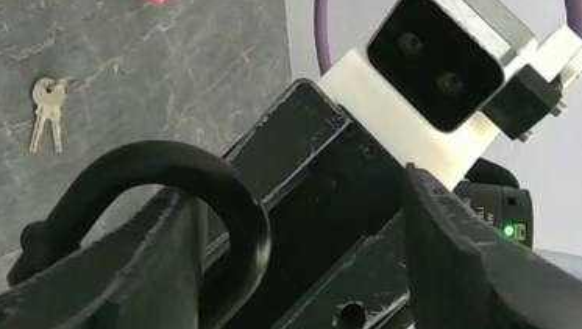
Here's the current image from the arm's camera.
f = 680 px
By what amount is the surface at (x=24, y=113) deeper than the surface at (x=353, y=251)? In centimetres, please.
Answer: That's about 19.3 centimeters.
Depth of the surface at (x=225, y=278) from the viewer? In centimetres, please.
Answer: Roughly 13.3 centimeters from the viewpoint.
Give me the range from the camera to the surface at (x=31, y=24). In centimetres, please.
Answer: Roughly 39.2 centimeters.
